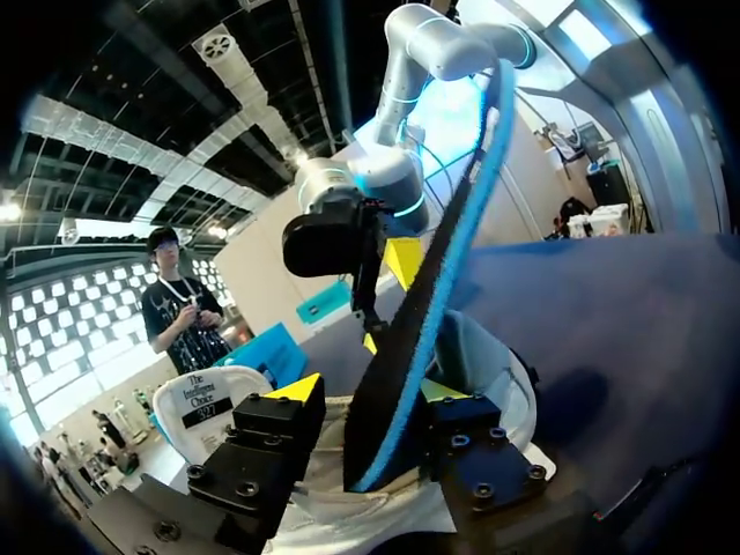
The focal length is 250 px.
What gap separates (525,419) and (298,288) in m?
2.393

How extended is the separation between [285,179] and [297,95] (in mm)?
2905

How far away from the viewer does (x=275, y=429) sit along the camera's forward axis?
0.228 ft

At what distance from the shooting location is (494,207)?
85.71 inches

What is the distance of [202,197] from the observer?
223.11 inches

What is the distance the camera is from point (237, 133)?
13.874ft

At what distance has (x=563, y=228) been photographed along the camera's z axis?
5.968 ft

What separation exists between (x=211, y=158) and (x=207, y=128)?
2.950 ft

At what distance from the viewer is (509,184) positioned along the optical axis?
2105 millimetres

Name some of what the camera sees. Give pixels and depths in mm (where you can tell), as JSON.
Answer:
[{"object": "shoe", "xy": [498, 380], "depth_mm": 101}, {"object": "insole", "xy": [429, 302]}]

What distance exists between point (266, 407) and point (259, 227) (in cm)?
254.7

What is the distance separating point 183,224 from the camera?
5950 millimetres

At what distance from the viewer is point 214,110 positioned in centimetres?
345.7

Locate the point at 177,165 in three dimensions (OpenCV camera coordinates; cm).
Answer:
(-439.8, -270.6, 386.5)

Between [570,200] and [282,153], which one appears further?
[282,153]

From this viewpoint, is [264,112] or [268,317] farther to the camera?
[264,112]

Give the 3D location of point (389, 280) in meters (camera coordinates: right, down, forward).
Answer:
(0.146, -0.019, 1.707)

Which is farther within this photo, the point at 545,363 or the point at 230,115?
the point at 230,115
